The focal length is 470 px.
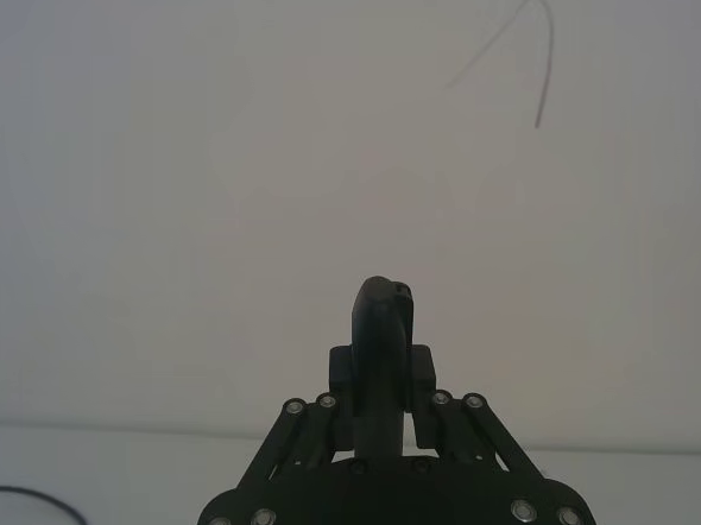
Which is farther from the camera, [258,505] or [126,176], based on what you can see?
[126,176]

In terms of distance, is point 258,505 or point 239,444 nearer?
point 258,505

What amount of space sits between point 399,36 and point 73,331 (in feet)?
1.59

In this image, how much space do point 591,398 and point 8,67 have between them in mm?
694

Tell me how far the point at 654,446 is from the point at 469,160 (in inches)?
15.40

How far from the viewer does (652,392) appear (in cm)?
49.7

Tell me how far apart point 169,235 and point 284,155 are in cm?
15.8

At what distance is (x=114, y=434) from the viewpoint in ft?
1.81

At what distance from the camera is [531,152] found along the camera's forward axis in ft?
1.43

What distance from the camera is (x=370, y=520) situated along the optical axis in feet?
0.32

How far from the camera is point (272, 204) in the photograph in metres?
0.49

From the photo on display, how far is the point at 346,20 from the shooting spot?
1.364 ft

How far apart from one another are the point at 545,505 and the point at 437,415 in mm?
49

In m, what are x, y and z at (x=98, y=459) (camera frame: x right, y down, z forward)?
(-0.275, 0.215, 0.509)

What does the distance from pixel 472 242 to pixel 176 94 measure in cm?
32.8

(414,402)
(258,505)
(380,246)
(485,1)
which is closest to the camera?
(258,505)

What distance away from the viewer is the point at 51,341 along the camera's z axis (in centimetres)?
55.2

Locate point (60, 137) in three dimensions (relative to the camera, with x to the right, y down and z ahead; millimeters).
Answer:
(-298, -129, 482)

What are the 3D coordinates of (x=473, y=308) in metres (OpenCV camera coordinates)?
(0.133, 0.050, 0.503)

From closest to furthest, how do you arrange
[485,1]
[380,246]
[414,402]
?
[414,402]
[485,1]
[380,246]

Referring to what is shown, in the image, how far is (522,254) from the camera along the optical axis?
0.47 metres

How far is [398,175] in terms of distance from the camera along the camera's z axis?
0.46 metres
